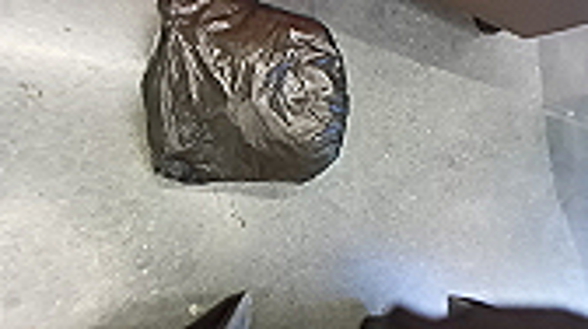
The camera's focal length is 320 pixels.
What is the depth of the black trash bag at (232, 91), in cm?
46.5
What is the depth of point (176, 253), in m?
0.570
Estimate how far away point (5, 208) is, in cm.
45.5
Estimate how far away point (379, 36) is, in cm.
82.8
